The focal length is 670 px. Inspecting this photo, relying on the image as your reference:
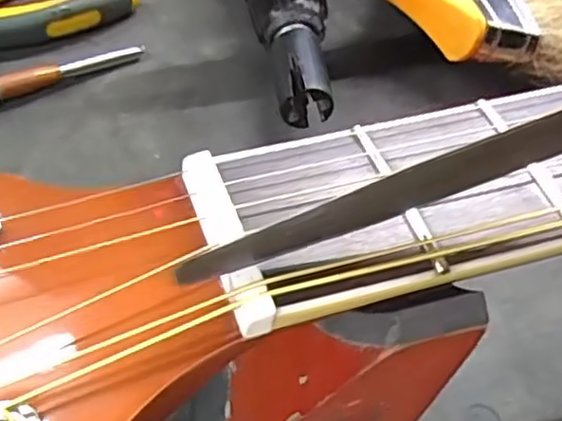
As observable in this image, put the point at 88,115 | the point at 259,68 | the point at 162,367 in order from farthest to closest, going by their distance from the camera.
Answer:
the point at 259,68 > the point at 88,115 > the point at 162,367

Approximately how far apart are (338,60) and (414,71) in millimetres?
39

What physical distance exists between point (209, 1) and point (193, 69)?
0.177 ft

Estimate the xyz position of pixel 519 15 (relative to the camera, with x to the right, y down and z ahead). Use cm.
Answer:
(11.1, -9.1, 33.4)

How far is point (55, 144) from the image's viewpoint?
28.8 centimetres

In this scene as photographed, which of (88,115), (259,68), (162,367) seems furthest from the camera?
(259,68)

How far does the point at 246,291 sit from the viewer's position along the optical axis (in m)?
0.13

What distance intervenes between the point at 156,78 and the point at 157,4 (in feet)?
0.18

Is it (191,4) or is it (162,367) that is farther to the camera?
(191,4)

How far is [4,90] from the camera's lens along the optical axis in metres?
0.29

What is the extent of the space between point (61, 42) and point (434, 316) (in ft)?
0.84

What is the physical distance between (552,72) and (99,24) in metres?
0.22

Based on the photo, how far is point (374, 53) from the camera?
363 mm

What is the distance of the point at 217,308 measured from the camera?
0.412 ft

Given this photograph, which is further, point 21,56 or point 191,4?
point 191,4

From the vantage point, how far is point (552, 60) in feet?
1.10

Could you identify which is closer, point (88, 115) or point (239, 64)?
point (88, 115)

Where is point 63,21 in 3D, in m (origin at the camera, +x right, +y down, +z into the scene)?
(-0.106, -0.091, 0.323)

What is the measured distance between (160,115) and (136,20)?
0.07 m

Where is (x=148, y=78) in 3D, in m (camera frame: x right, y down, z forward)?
(-0.065, -0.064, 0.327)

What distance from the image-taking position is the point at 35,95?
0.30 meters

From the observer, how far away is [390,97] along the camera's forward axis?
341mm

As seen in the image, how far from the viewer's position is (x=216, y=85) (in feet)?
1.08
